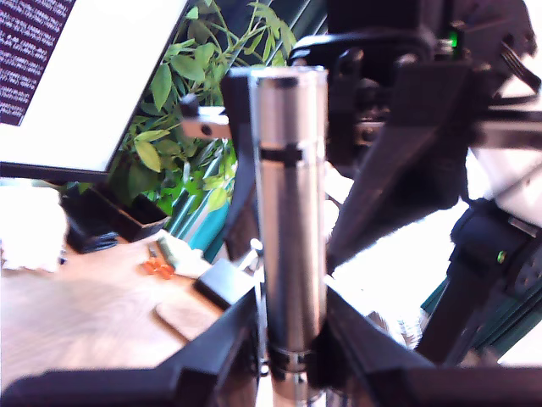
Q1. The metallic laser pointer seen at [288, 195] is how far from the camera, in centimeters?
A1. 8.6 cm.

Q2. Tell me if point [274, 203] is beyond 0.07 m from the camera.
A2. Yep.

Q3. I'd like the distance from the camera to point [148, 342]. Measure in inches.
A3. 19.3 in.

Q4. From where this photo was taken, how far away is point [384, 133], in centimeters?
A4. 16.9 cm.

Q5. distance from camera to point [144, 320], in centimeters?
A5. 52.3 cm.

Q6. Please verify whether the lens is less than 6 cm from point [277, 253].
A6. Nope.

